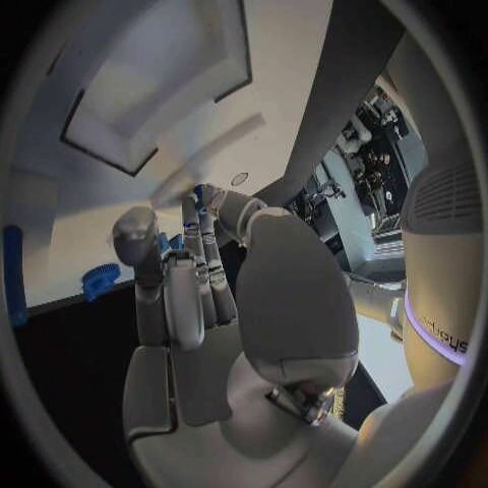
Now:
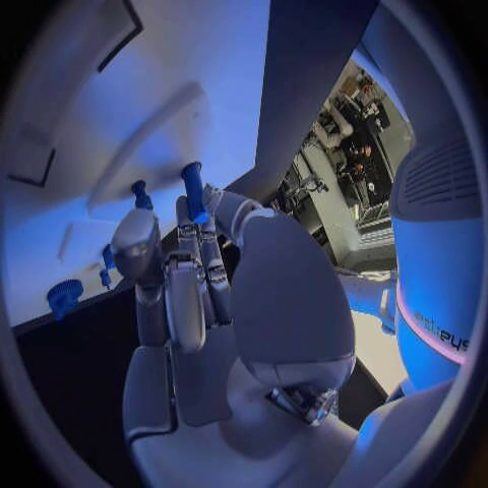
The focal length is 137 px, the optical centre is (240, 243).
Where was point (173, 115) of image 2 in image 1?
[237, 136]
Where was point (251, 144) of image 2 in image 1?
[284, 158]
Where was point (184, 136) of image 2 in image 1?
[240, 152]
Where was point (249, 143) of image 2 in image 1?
[283, 157]
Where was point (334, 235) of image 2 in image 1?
[350, 243]
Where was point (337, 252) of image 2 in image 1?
[351, 261]
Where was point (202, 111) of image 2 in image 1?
[256, 134]
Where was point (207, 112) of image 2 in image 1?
[260, 135]
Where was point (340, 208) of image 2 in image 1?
[356, 216]
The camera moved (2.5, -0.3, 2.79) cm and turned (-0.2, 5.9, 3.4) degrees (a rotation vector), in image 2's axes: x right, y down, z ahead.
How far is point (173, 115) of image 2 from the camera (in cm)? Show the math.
Match in image 1: (237, 136)
Lens distortion: too large to triangulate
Depth by eye ≈ 6.3 cm
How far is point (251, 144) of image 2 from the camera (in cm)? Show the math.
Match in image 1: (284, 158)
Lens distortion: too large to triangulate
Depth by eye ≈ 15.4 cm
